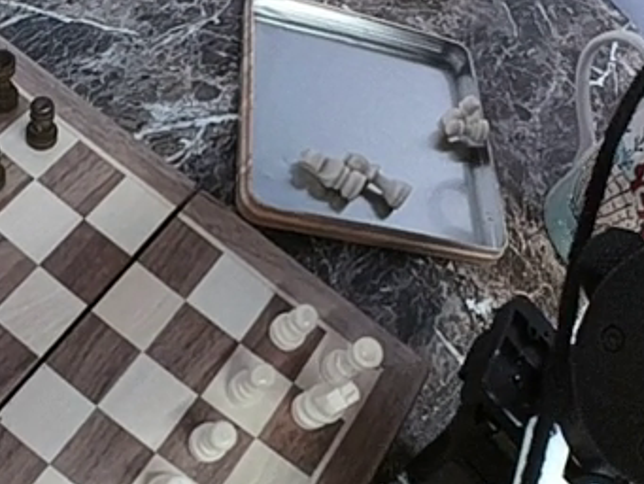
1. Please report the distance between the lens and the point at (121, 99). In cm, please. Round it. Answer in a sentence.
The distance between the lens and the point at (121, 99) is 34 cm.
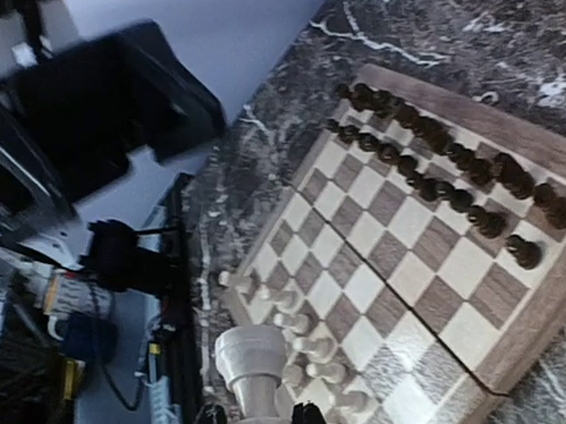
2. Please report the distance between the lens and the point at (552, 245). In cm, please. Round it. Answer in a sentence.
The distance between the lens and the point at (552, 245) is 22 cm.
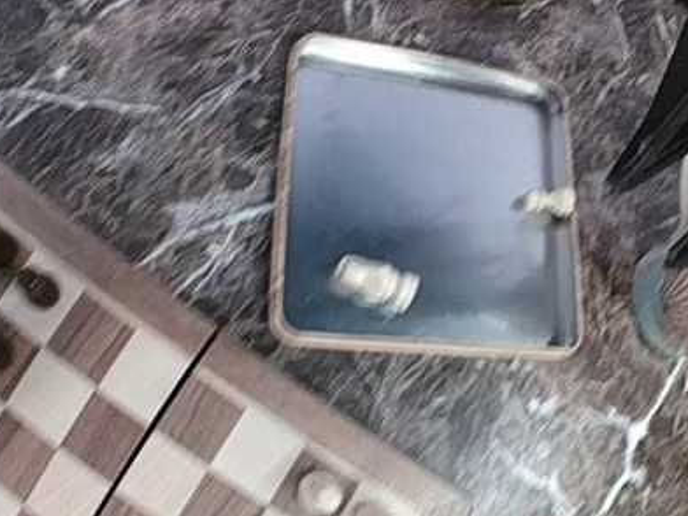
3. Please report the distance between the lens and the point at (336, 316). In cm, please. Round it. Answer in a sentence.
The distance between the lens and the point at (336, 316) is 29 cm.
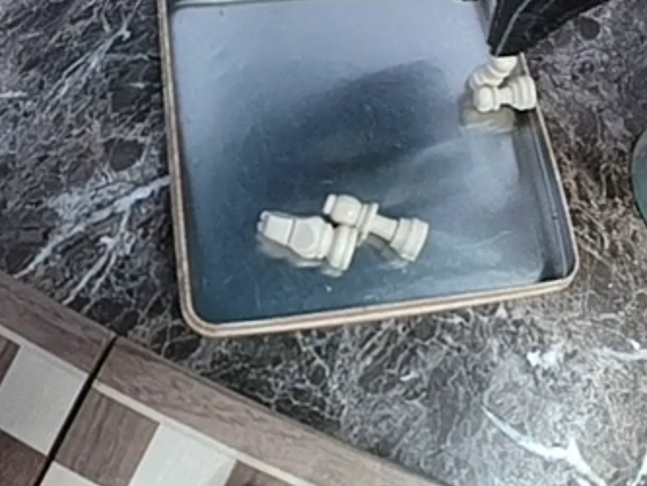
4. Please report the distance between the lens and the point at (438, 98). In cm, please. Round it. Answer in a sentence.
The distance between the lens and the point at (438, 98) is 30 cm.
